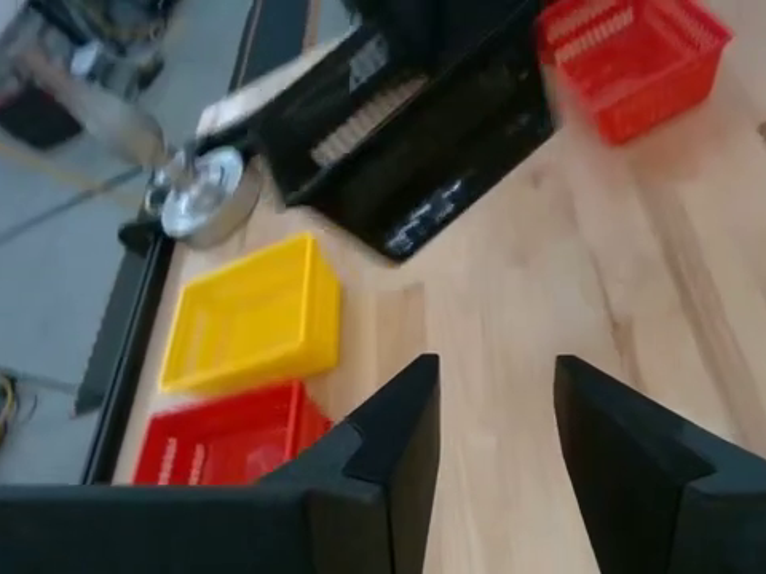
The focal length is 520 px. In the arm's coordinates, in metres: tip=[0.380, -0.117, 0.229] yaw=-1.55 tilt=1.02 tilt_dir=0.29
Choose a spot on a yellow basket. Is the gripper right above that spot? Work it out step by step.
Yellow basket: at (254, 327)
Where the gripper would land: (645, 547)
Offset right in the image ≈ -0.318 m
Offset up in the image ≈ 0.211 m
Image right, in the arm's axes = (cos(yaw), sin(yaw)) = (cos(-1.55), sin(-1.55)) = (0.021, -1.000)
Image up, in the arm's axes = (-sin(yaw), cos(yaw)) = (1.000, 0.021)
Move = offset right * image right + offset up * image up = -0.318 * (0.021, -1.000) + 0.211 * (1.000, 0.021) = (0.204, 0.322) m
Target = tip + move = (0.380, -0.117) + (0.204, 0.322) = (0.584, 0.205) m
Distance to move = sqrt(0.204^2 + 0.322^2) = 0.381 m
Lined up (within 0.02 m)? 0.381 >= 0.02, so no
